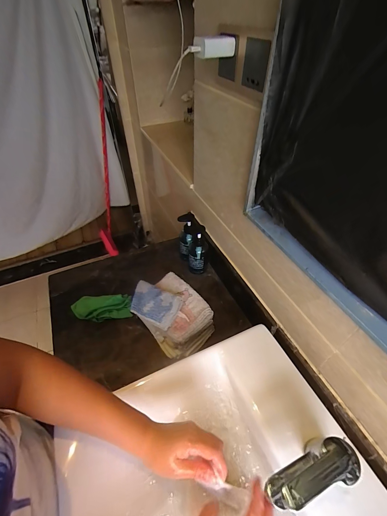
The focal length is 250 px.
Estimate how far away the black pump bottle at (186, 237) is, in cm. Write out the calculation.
Edges: (185, 213), (185, 260)
Physical span: about 15.2 cm
Span in the image = 260 - 213 = 47 px
Distance from the camera = focal length * physical span / span in the image = 250 * 15.2 / 47 = 80.9 cm
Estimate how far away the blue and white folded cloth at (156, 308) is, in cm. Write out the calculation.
Edges: (133, 295), (176, 316)
Physical span: about 11.7 cm
Span in the image = sqrt((176 - 133)^2 + (316 - 295)^2) = 48 px
Distance from the camera = focal length * physical span / span in the image = 250 * 11.7 / 48 = 60.9 cm
